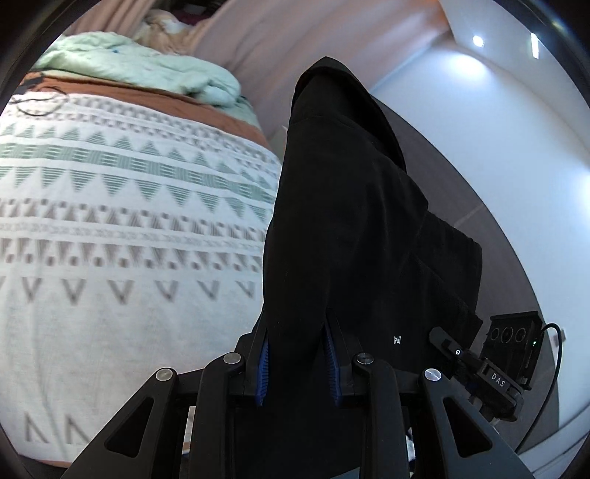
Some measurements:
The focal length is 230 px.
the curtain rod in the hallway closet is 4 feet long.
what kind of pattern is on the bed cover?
rows of triangles, stripes and dots
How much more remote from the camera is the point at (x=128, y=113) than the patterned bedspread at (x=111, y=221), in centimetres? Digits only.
15.1
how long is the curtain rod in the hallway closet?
4 feet
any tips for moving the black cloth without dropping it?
keep a firm grip on the bunched fabric and move it slowly so it doesn't slip out.
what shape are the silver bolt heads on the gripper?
the silver bolt heads are round.
